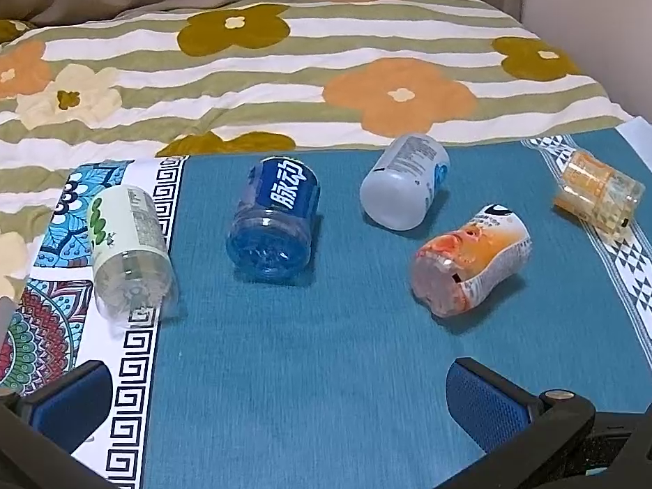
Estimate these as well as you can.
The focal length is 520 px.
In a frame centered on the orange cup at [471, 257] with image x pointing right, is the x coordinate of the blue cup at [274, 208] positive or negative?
negative
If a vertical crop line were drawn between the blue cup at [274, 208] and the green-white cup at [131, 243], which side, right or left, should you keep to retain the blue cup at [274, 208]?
right
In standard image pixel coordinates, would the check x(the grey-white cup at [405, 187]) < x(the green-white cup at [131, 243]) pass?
no
